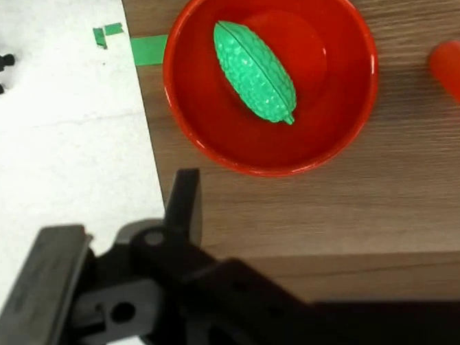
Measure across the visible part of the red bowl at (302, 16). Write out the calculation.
Physical span ≈ 15.5 cm
Opposite edges: (163, 71), (377, 71)
Apparent span = 377 - 163 = 214 px
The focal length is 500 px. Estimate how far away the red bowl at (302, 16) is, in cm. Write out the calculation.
Distance = focal length * physical span / apparent span = 500 * 15.5 / 214 = 36.2 cm
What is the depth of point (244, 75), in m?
0.38
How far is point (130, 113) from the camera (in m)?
1.23
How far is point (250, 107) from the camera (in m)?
0.40
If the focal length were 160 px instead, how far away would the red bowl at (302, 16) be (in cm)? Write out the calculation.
Distance = focal length * physical span / apparent span = 160 * 15.5 / 214 = 11.6 cm
